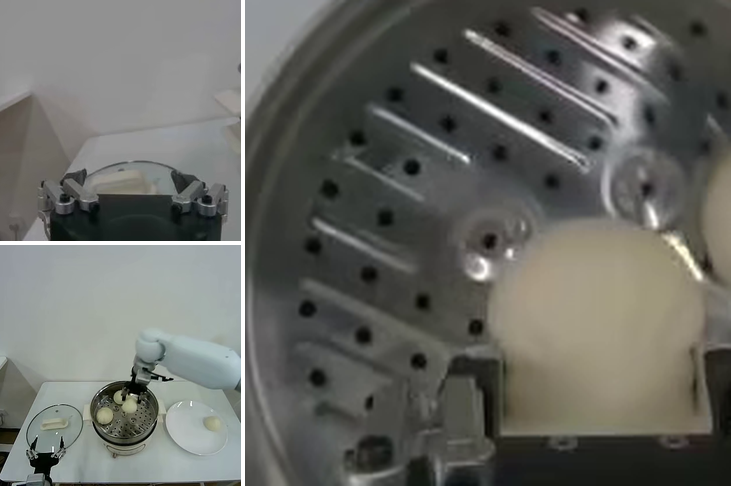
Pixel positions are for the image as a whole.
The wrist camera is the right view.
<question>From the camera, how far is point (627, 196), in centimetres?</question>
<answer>33.1 cm</answer>
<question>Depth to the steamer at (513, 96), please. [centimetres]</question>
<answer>32.1 cm</answer>
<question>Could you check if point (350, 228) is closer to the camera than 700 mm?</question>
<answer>yes</answer>
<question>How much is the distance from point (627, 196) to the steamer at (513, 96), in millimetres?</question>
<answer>66 mm</answer>
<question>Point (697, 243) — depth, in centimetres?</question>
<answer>33.7 cm</answer>
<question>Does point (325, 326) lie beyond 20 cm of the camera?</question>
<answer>yes</answer>
